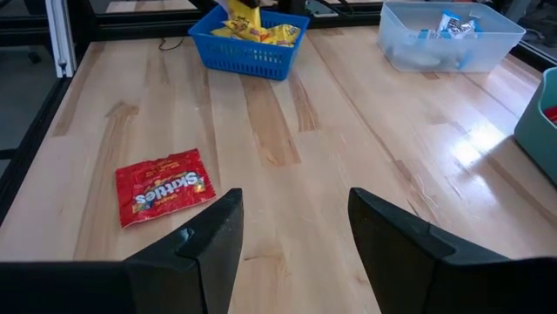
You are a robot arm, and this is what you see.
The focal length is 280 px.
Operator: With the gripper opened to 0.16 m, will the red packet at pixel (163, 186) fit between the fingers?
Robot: yes
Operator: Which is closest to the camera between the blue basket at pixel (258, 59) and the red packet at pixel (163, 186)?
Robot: the red packet
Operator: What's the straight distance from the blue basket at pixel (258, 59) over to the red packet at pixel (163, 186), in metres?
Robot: 0.222 m
